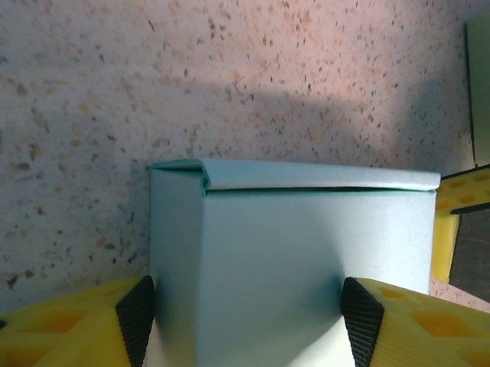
### If I want the fingers aimed exactly at the box at (257,242), how do I shift them without going forward, in millimetres?
2 right and 26 up

### Give the depth of the box at (257,242) relative to the camera. (Unit: millimetres) Number only.
74

